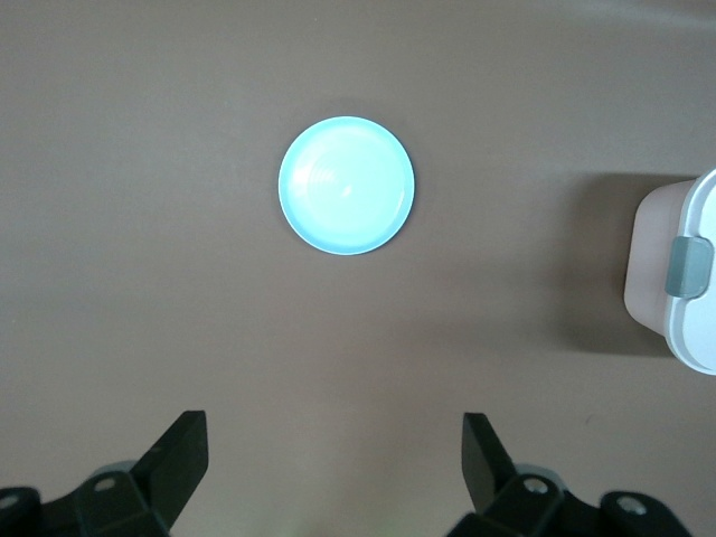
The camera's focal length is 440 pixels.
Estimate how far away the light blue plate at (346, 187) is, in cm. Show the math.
Actual size ~ 18.5 cm
Opposite edges: (346, 116), (346, 254)
Size in the image = 254 - 116 = 138 px
Depth = focal length * actual size / size in the image = 440 * 18.5 / 138 = 59.0 cm
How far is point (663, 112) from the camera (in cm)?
58.1
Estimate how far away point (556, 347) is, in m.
0.632
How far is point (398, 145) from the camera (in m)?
0.582
